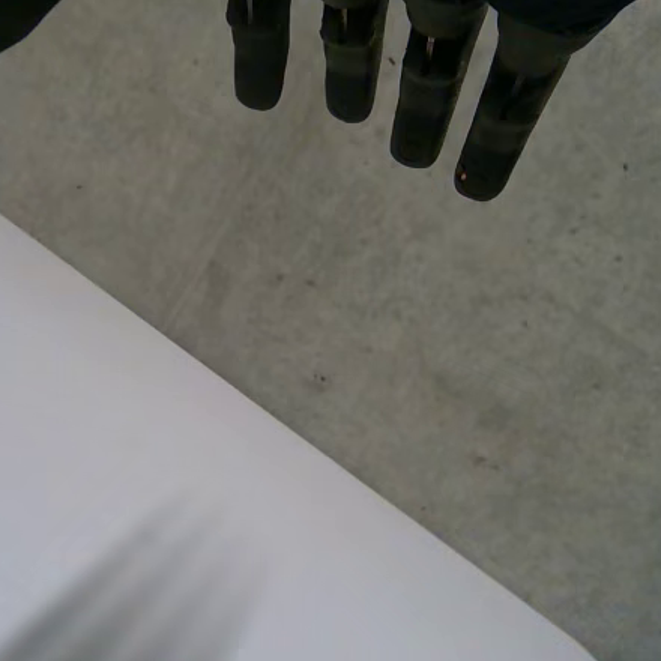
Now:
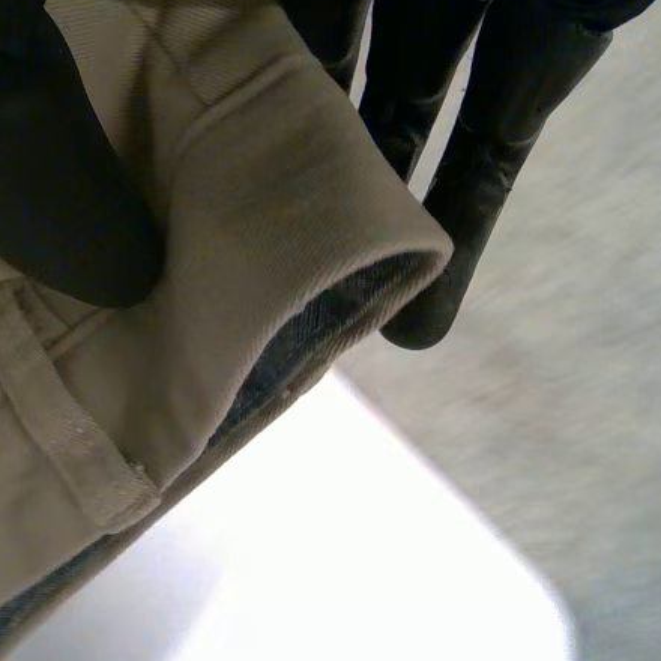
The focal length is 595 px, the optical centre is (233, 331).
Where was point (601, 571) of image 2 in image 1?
[630, 619]
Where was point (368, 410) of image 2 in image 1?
[371, 491]
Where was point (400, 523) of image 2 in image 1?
[432, 604]
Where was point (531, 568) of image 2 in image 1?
[561, 628]
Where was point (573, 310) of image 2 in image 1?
[549, 363]
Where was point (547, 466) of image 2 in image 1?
[555, 519]
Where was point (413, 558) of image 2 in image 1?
[456, 639]
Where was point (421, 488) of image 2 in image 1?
[440, 564]
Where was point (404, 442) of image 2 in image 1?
[411, 518]
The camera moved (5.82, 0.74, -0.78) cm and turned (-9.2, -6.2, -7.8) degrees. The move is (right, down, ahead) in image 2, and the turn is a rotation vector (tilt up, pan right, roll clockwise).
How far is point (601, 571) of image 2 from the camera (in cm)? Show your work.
In image 1: (630, 619)
Lens distortion: small
With the camera's turn undone = (630, 619) rotated by (9.2, 6.2, 7.8) degrees = (659, 580)
Disparity in x = 659 - 601 = 58 px
Pixels from centre = 659 - 233 = 426 px
Depth = (focal length * move right - pixels from centre * move ahead) / disparity = (595 * 5.82 - 426 * (-0.78)) / 58 = (3462.9 - (-332.28)) / 58 = 3795.18 / 58 = 65.4 cm
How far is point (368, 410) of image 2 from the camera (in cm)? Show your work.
In image 1: (371, 491)
Lens distortion: small
With the camera's turn undone = (371, 491) rotated by (9.2, 6.2, 7.8) degrees = (418, 417)
Disparity in x = 418 - 368 = 50 px
Pixels from centre = 418 - 233 = 185 px
Depth = (focal length * move right - pixels from centre * move ahead) / disparity = (595 * 5.82 - 185 * (-0.78)) / 50 = (3462.9 - (-144.3)) / 50 = 3607.2 / 50 = 72.1 cm
